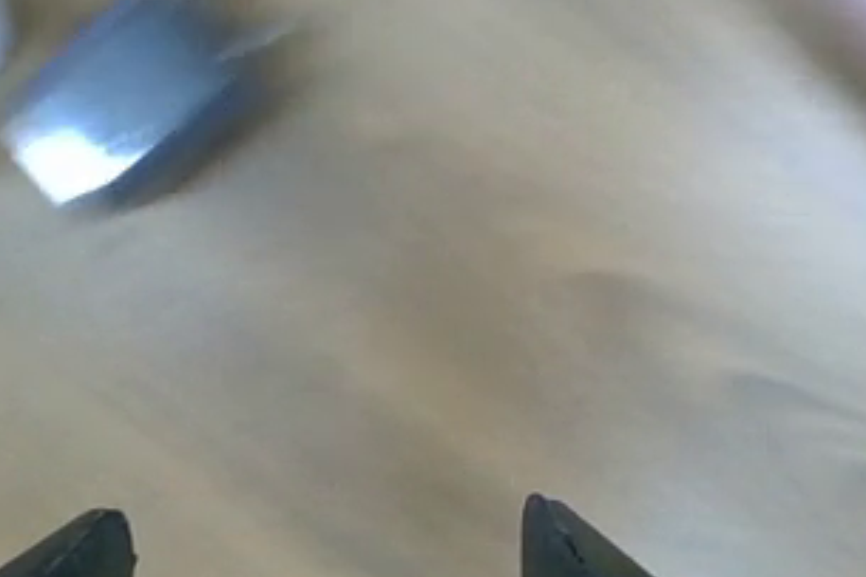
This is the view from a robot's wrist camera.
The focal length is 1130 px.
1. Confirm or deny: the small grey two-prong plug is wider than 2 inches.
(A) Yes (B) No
B
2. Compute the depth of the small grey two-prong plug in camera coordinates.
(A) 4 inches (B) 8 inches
B
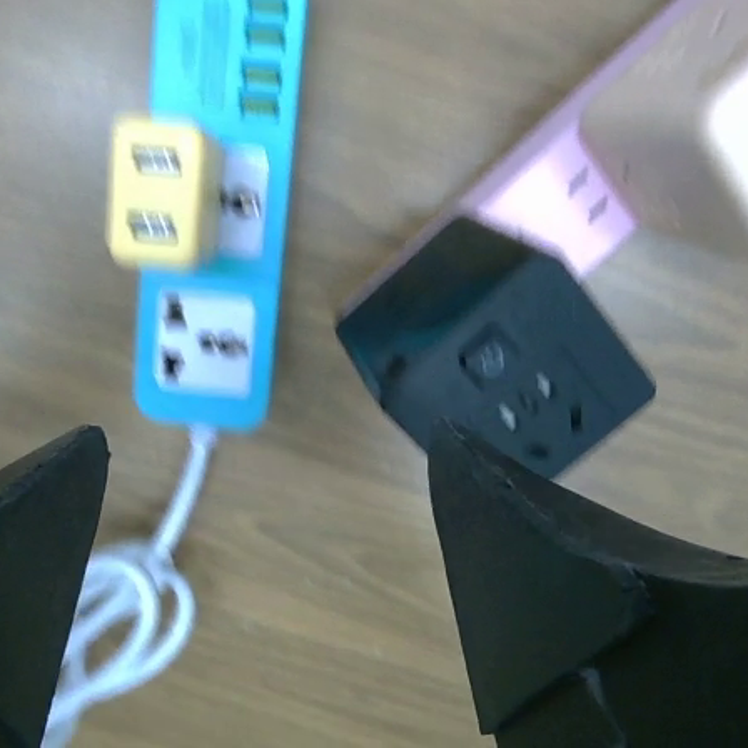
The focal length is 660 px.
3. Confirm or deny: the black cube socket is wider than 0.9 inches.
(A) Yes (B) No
A
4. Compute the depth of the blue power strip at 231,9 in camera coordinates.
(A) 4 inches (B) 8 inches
B
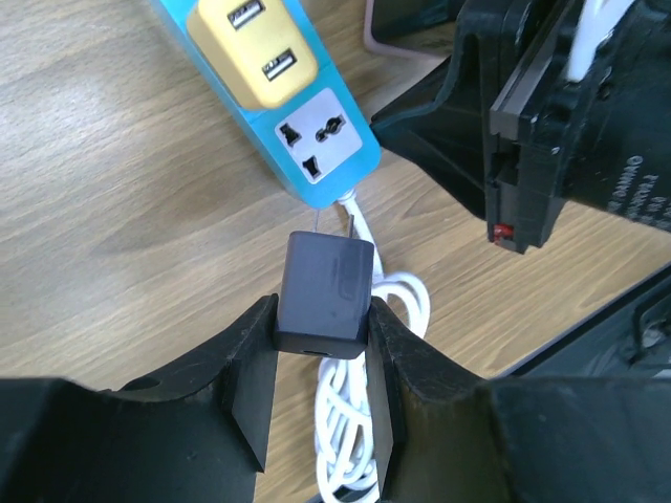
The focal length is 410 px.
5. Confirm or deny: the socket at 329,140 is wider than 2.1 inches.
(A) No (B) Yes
A
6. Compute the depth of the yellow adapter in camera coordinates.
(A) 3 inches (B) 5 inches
B
